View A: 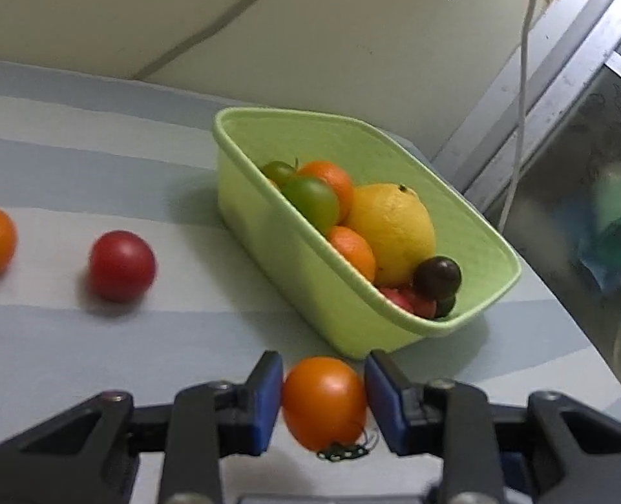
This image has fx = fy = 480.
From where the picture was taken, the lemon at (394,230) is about 25 centimetres away.
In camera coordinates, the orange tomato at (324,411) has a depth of 14 centimetres.
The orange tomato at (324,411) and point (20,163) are 21 centimetres apart.
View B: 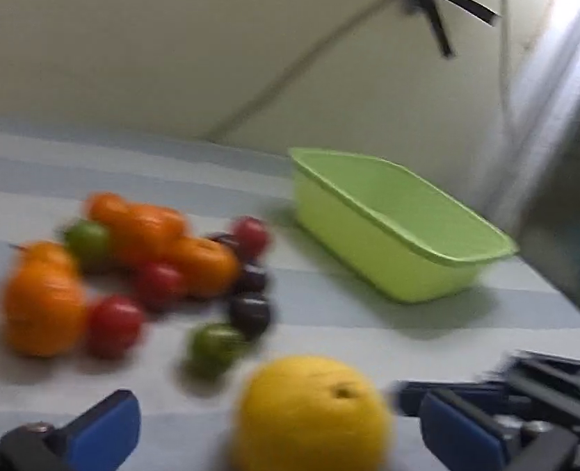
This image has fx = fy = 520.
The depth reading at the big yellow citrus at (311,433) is 18 centimetres.
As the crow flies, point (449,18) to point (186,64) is 34 centimetres.
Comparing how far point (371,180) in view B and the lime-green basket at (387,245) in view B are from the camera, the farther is point (371,180) in view B.
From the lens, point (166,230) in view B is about 29 centimetres away.
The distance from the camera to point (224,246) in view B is 32 centimetres.
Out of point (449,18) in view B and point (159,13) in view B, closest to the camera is point (159,13) in view B.
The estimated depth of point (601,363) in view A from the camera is 38 centimetres.
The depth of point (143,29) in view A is 34 centimetres.
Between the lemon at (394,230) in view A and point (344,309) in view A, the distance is 6 centimetres.
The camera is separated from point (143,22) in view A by 34 centimetres.
